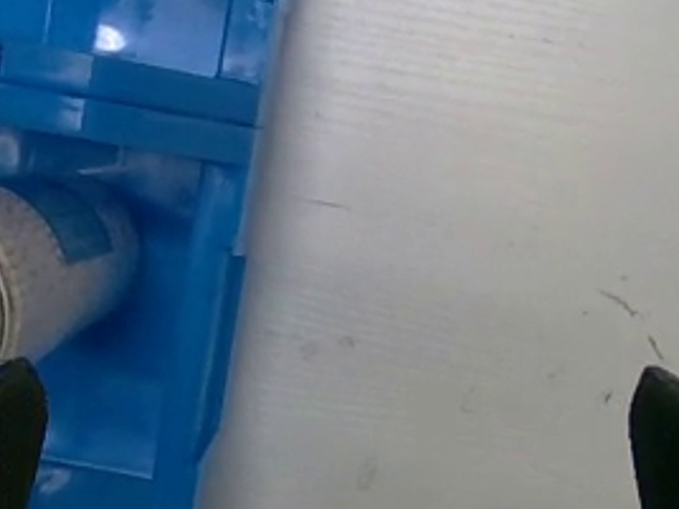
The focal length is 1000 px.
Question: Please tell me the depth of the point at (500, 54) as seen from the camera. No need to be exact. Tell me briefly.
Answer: The depth is 36 cm.

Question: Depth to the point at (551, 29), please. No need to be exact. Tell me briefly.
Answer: Maybe 36 cm.

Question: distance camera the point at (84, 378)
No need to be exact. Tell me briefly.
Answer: I'd say 38 cm.

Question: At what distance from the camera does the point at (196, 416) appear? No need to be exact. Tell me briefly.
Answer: Depth: 33 cm.

